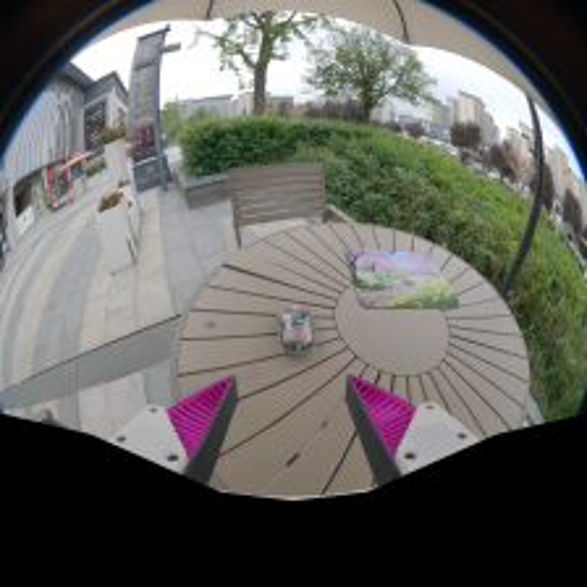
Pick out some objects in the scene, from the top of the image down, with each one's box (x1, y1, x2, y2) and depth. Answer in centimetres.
- brown wooden chair: [228, 162, 328, 246], 106.6 cm
- white flower planter: [118, 183, 142, 244], 224.5 cm
- white flower planter: [94, 199, 139, 273], 160.2 cm
- colorful floral placemat: [346, 249, 459, 309], 50.7 cm

